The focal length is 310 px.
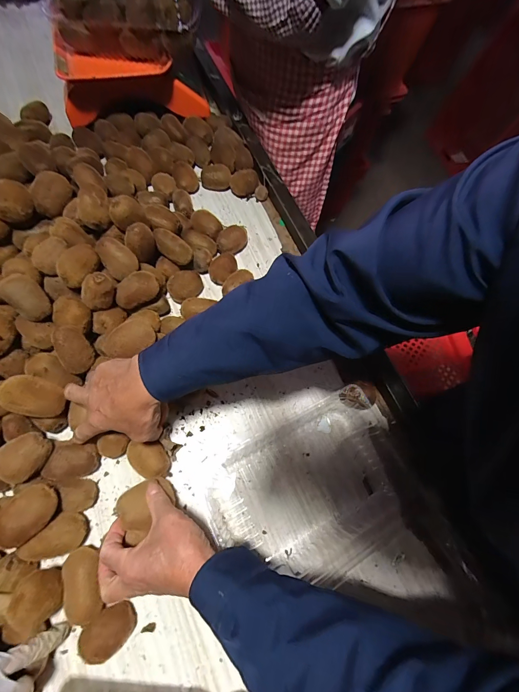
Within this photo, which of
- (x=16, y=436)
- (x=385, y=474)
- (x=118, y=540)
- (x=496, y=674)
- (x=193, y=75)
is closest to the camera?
(x=496, y=674)

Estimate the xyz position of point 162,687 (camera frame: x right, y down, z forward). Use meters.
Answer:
(-0.113, 0.399, 0.363)

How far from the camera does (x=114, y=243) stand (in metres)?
0.480

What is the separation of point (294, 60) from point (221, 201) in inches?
10.26

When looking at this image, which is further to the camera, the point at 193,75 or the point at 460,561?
the point at 193,75

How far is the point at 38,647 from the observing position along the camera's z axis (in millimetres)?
329

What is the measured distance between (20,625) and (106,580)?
9.2 cm

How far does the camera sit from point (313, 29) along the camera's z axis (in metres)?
0.461

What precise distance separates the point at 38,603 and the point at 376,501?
431 mm

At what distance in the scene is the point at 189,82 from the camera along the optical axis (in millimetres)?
712

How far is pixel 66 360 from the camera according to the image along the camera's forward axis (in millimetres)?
432

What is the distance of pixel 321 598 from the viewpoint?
0.281m

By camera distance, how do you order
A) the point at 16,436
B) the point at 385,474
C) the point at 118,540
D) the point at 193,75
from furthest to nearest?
the point at 193,75 > the point at 385,474 > the point at 16,436 > the point at 118,540

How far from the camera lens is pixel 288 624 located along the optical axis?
259 mm

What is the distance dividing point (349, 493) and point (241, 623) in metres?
0.247

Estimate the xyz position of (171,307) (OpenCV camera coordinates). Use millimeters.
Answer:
(-156, -69, 558)

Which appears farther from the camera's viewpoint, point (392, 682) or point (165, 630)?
point (165, 630)

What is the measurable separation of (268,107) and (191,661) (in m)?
0.891

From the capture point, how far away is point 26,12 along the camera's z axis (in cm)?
90.0

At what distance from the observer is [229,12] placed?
489mm

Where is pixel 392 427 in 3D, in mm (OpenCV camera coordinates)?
(212, 131, 503)

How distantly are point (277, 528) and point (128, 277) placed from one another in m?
0.426

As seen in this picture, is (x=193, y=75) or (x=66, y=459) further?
(x=193, y=75)
